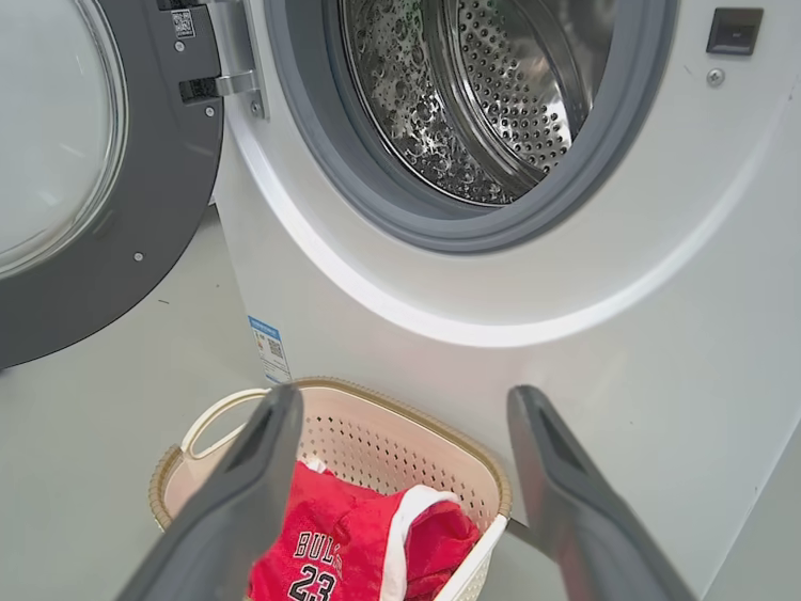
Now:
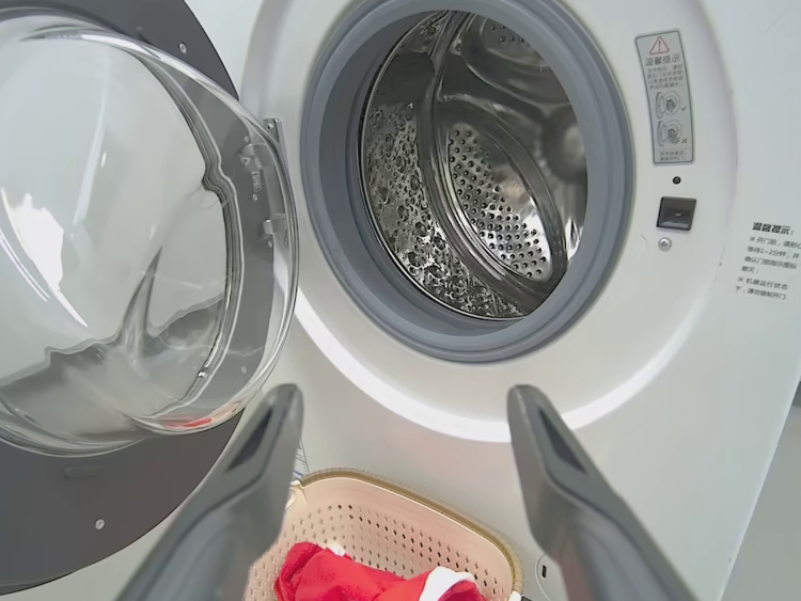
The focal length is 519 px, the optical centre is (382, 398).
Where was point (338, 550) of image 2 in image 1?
[315, 465]
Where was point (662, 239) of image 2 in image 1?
[712, 71]
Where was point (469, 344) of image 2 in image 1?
[463, 229]
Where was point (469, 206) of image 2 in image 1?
[481, 86]
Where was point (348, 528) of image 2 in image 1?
[329, 442]
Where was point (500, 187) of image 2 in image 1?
[518, 63]
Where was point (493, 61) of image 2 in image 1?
out of view
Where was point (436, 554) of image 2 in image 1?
[420, 471]
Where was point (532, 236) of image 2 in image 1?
[552, 122]
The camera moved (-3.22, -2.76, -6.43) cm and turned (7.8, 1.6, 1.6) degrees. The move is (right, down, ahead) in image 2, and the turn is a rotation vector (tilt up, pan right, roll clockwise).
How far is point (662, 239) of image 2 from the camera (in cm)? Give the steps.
Match in image 1: (712, 71)
Lens distortion: too large to triangulate
Estimated depth ≈ 34.4 cm
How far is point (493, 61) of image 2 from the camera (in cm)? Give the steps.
Match in image 1: out of view, so can't triangulate
Estimated depth ≈ 68.6 cm
